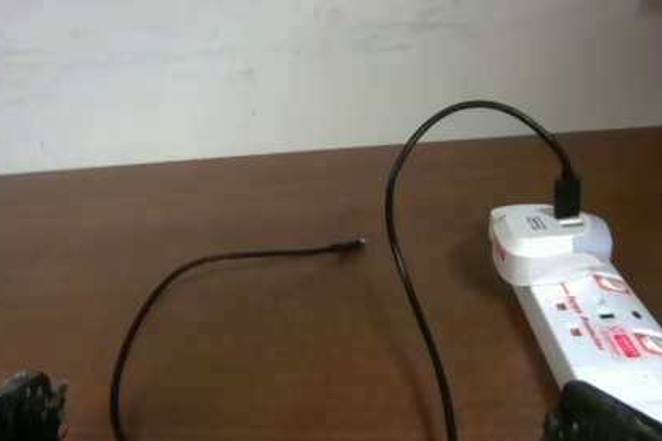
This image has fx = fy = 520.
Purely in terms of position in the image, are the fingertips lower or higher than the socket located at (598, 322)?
Lower
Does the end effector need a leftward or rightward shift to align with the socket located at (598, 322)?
Right
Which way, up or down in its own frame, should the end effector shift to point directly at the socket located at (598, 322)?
Down
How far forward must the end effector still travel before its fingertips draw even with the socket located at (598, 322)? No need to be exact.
~18 cm
